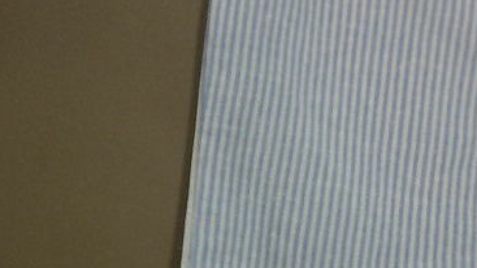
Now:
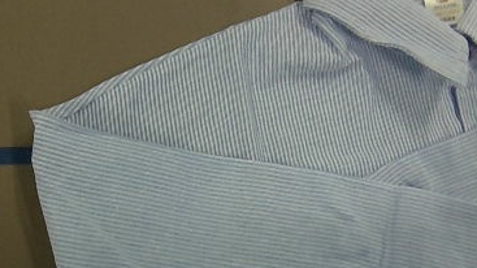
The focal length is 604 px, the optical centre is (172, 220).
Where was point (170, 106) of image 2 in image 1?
out of view
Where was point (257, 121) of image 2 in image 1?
out of view
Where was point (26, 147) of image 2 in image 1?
out of view
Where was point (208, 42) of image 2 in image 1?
out of view
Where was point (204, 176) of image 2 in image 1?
out of view
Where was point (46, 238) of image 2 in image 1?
out of view
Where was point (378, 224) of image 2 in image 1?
out of view
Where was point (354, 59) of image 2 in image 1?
out of view
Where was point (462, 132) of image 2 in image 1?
out of view
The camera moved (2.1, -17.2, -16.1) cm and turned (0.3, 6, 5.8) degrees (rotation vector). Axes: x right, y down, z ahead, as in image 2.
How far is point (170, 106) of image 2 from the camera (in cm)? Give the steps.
In image 1: out of view, so can't triangulate
Depth by eye ≈ 35.4 cm
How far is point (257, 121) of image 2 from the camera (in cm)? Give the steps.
In image 1: out of view, so can't triangulate
Depth by eye ≈ 35.9 cm
